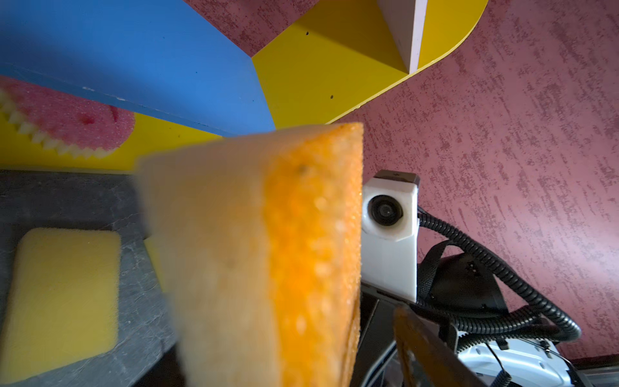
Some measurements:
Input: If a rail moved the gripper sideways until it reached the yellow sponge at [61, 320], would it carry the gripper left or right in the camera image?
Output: left
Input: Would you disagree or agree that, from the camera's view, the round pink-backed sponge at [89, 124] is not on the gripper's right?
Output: agree
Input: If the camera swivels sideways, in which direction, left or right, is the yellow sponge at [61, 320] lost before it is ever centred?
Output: right
